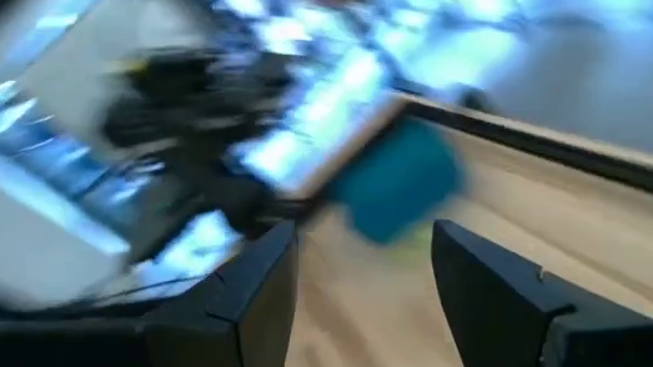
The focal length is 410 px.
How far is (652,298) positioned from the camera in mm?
338

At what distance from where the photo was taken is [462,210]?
1.786 feet

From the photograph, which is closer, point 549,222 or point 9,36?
point 549,222

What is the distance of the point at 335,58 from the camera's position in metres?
3.318

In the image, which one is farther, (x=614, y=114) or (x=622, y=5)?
(x=622, y=5)

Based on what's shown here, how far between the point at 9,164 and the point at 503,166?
3735 mm

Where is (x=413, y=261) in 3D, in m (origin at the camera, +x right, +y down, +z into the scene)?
(0.117, 0.103, 0.542)

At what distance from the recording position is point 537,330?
61 millimetres

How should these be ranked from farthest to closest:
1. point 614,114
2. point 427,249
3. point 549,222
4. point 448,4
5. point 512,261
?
1. point 448,4
2. point 614,114
3. point 427,249
4. point 549,222
5. point 512,261

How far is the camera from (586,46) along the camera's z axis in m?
1.919

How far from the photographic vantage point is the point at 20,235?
3100mm

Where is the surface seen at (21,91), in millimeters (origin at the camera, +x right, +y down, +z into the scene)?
(-2104, -634, 2780)

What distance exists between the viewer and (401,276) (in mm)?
538

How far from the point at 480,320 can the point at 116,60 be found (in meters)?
3.299

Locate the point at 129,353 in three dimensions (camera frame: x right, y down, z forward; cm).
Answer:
(-1.7, 1.5, 3.6)

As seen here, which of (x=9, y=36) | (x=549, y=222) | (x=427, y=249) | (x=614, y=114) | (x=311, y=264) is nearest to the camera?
(x=549, y=222)

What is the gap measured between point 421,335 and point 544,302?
0.431 metres

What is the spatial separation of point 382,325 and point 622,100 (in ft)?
5.336

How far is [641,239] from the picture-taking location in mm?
374

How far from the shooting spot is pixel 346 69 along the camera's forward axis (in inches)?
132.86

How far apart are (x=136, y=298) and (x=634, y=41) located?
84.70 inches

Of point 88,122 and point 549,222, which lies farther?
point 88,122

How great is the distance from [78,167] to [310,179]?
10.363 feet
